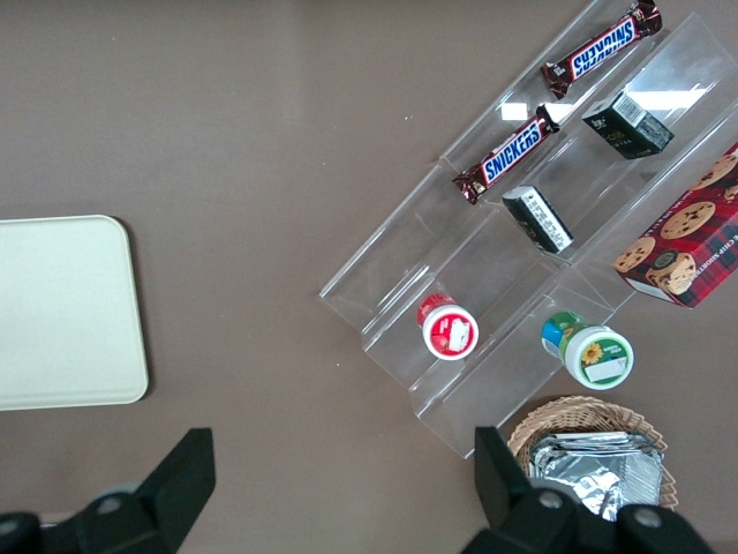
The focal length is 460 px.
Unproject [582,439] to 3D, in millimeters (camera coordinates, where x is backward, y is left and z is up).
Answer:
(-593, -267, -214)

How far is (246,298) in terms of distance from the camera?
0.62m

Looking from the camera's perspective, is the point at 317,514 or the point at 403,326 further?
the point at 317,514

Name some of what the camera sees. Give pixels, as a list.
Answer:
- cream tray (63,312)

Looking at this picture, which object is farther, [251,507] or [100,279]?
[251,507]

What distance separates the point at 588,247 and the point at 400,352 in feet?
0.84

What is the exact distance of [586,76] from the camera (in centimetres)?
54.3

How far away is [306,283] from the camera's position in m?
0.61

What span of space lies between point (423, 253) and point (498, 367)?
0.562 feet

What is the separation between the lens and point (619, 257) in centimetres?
52.0

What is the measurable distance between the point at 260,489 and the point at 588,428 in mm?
463

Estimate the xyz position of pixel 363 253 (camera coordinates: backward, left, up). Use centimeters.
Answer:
(-60.2, 1.6, 2.7)

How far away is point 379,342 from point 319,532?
0.31 meters

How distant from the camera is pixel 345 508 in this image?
665 millimetres

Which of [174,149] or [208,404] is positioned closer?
[174,149]

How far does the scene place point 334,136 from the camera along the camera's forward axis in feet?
1.91

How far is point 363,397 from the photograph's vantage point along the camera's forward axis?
0.64 m

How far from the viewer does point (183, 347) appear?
630 millimetres
